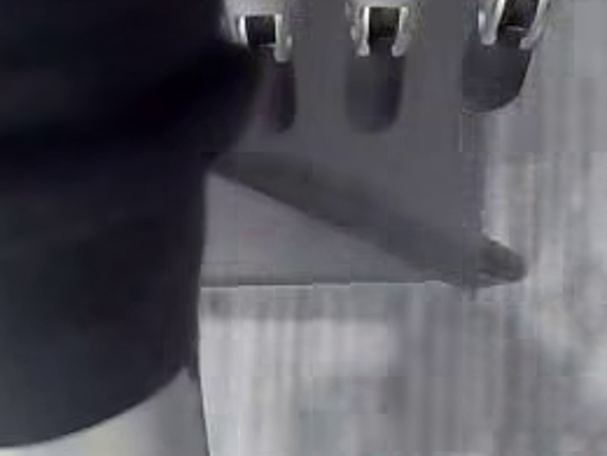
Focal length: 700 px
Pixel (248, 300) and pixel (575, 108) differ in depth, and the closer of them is pixel (575, 108).
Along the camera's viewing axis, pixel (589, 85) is 0.669 m out.
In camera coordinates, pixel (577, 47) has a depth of 0.683 m.
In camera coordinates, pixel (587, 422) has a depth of 0.604 m.
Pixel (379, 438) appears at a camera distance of 0.691 m.
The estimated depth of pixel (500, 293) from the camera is 0.665 m.
